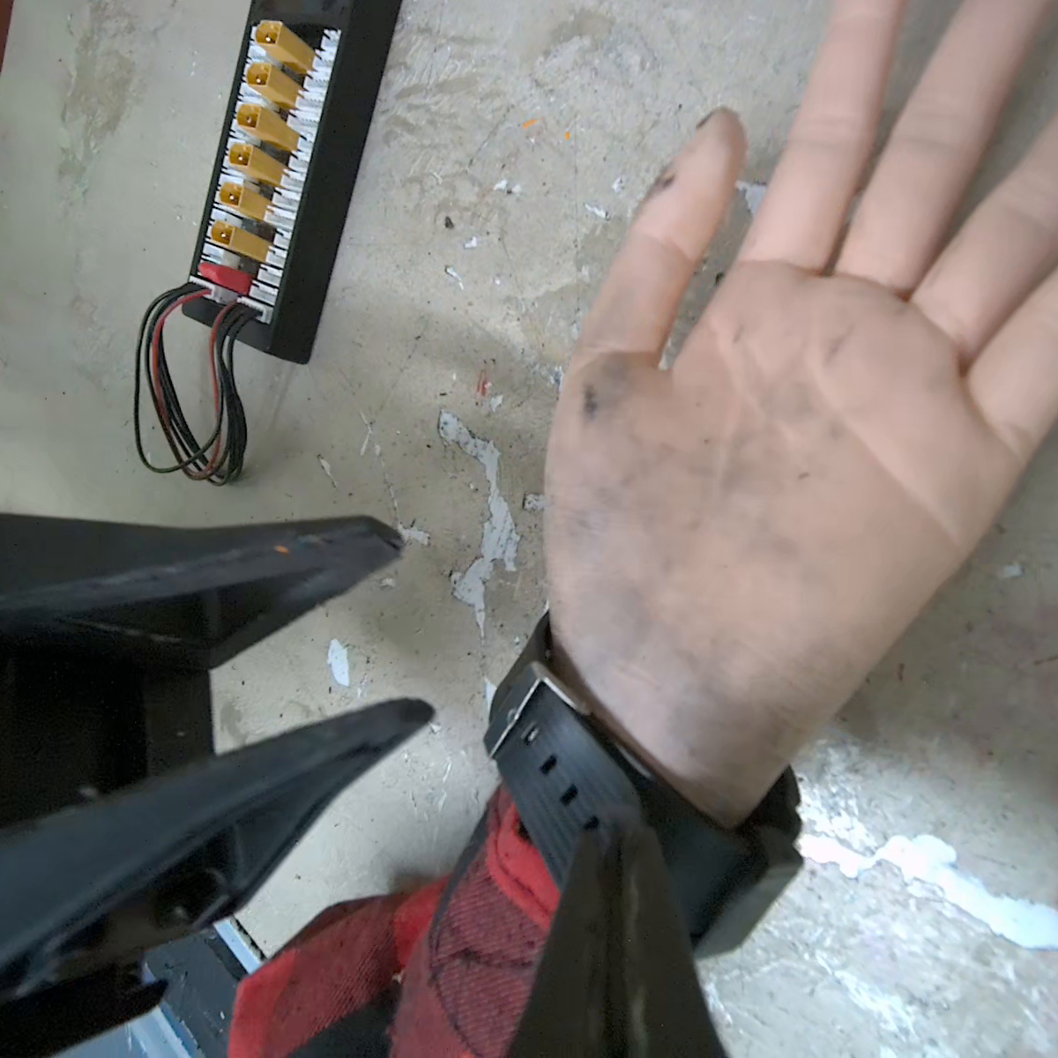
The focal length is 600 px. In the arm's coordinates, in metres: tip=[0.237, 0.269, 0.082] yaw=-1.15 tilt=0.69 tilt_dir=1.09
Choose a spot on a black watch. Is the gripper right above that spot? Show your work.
Black watch: at (561, 761)
Spot straight below the gripper: (649, 827)
Gap right in the image: about -0.018 m
Gap up in the image: about 0.009 m
Image right, in the arm's axes = (cos(yaw), sin(yaw)) = (cos(-1.15), sin(-1.15)) = (0.408, -0.913)
Image up, in the arm's axes = (-sin(yaw), cos(yaw)) = (0.913, 0.408)
Move = gap right * image right + gap up * image up = -0.018 * (0.408, -0.913) + 0.009 * (0.913, 0.408) = (0.001, 0.020) m
Target = tip + move = (0.237, 0.269) + (0.001, 0.020) = (0.238, 0.289) m
Length of the move = sqrt(0.001^2 + 0.020^2) = 0.02002 m
Lined up (within 0.02 m)? 0.02002 >= 0.02, so no
